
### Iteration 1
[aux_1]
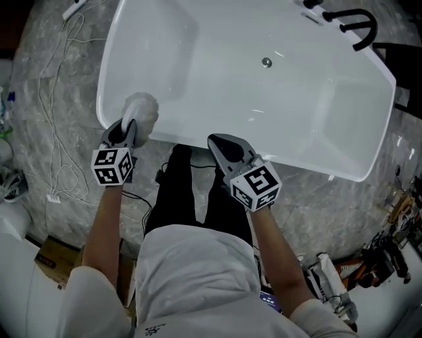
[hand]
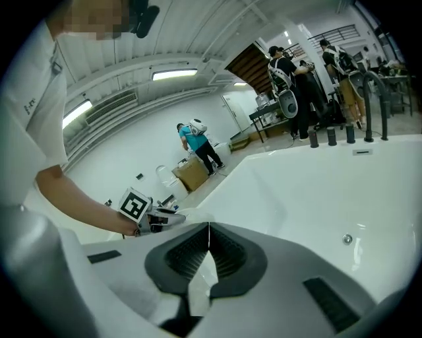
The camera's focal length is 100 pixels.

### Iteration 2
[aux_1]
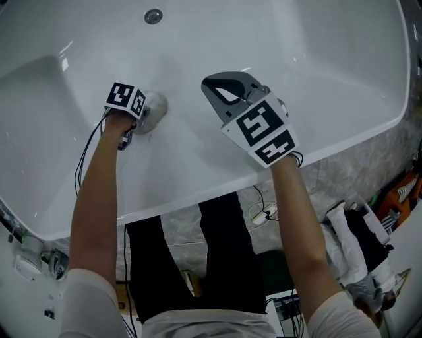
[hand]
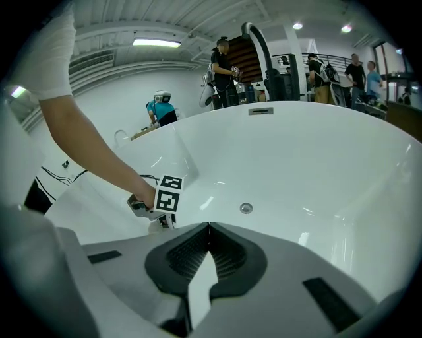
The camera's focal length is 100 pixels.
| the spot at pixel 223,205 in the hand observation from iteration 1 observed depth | 1.9 feet |
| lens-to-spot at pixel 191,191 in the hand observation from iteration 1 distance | 7.7 feet |
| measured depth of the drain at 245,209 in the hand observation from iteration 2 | 1.7 feet |
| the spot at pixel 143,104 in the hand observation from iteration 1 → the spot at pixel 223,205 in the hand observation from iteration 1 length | 9.6 feet |
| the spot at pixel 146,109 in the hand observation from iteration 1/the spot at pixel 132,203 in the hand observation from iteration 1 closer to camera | the spot at pixel 132,203 in the hand observation from iteration 1 |
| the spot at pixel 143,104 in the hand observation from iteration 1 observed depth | 6.3 feet |
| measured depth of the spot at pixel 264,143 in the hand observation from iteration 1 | 7.9 feet |
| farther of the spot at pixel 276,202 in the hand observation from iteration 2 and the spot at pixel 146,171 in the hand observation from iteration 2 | the spot at pixel 146,171 in the hand observation from iteration 2 |
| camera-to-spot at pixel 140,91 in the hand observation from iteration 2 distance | 6.7 feet |
